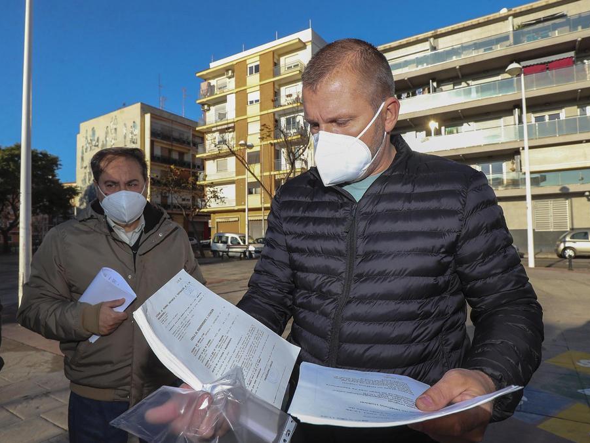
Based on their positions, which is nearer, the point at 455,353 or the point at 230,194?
the point at 455,353

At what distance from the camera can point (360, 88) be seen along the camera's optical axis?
4.88ft

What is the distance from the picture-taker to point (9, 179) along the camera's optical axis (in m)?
29.4

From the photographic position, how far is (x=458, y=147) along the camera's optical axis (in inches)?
876

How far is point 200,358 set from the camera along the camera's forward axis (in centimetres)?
94

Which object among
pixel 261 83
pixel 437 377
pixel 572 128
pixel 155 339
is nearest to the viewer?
pixel 155 339

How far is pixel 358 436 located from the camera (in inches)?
50.3

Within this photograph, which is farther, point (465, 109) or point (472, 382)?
point (465, 109)

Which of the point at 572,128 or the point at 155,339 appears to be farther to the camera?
the point at 572,128

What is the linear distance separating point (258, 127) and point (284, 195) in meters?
31.8

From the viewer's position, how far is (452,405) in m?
0.81

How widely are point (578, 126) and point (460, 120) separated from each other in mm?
6174

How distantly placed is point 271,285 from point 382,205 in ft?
1.86

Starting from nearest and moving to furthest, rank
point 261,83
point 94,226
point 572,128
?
point 94,226 < point 572,128 < point 261,83

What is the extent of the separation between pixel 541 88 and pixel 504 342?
2464 cm

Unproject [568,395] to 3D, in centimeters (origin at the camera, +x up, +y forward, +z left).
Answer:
(-162, 348, -255)

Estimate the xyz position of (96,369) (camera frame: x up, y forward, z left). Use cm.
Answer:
(-77, 197, 103)

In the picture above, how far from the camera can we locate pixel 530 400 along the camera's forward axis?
3.40 meters

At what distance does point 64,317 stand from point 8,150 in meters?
36.6

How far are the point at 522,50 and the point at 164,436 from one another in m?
26.3

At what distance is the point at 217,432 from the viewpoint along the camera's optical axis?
34.0 inches

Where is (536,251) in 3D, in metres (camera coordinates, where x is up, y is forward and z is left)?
(-1.74, 21.52, -13.93)

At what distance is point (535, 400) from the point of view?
3.39 meters
